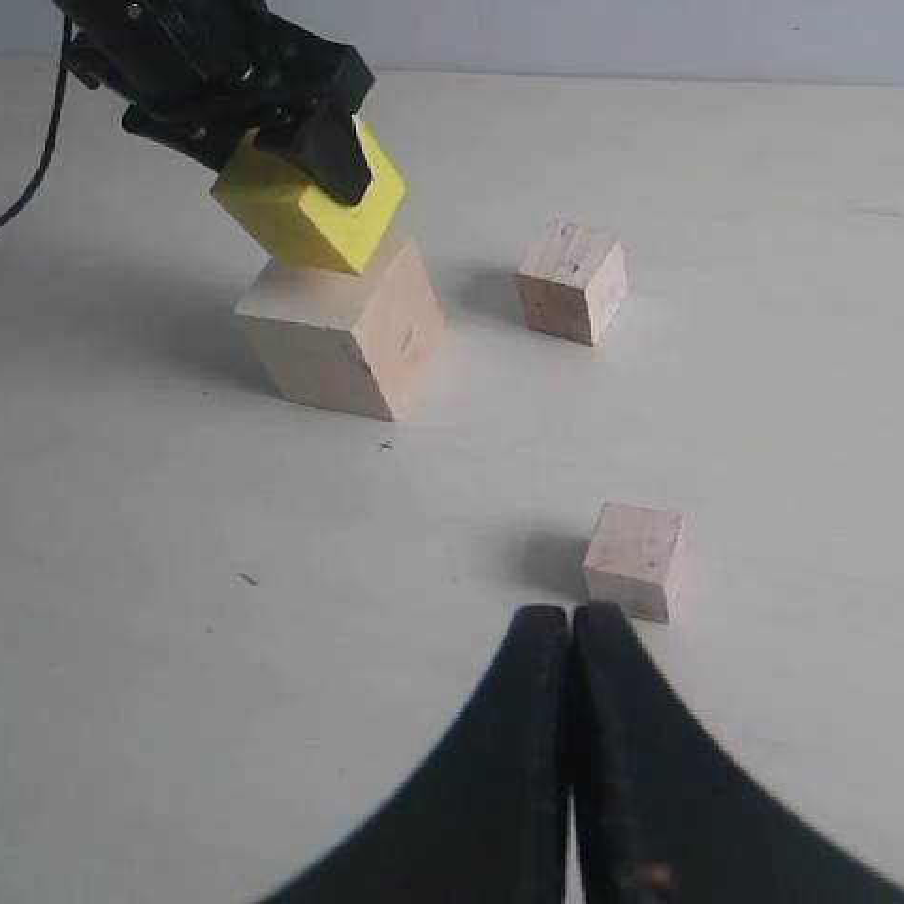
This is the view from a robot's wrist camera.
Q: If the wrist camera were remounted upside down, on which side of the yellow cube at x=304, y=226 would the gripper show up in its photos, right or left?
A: Left.
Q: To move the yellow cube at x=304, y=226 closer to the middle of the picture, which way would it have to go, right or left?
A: Right.
